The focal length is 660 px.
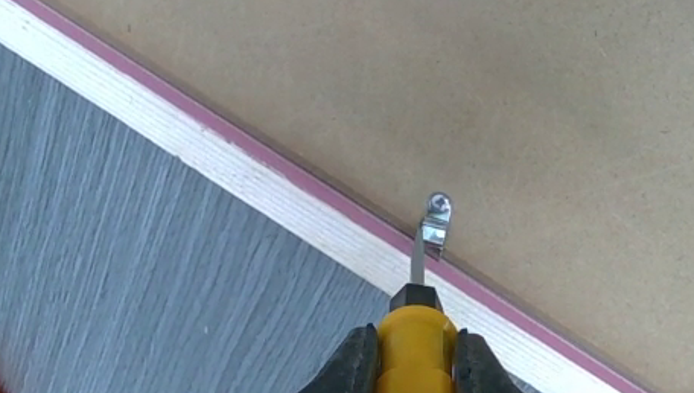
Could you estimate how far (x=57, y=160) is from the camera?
260 mm

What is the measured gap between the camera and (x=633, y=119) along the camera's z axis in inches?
6.84

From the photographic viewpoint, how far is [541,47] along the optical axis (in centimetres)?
17.7

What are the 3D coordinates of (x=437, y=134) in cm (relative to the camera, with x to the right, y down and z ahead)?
(2.7, -1.8, 19.6)

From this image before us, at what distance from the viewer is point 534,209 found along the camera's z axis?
0.192m

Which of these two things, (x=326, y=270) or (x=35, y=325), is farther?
(x=35, y=325)

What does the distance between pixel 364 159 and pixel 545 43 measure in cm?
6.4

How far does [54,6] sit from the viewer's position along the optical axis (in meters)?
0.229

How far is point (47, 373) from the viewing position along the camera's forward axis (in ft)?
0.991

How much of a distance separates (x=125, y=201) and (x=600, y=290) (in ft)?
0.566

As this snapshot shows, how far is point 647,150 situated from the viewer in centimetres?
17.5

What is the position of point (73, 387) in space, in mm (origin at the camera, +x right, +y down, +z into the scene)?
(-120, 85, 300)

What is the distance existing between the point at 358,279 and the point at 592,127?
0.096m

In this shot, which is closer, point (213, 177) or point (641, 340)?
point (641, 340)

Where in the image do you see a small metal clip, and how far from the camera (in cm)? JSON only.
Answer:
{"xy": [436, 223], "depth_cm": 20.3}

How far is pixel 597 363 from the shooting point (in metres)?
0.197

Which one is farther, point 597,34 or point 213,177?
point 213,177
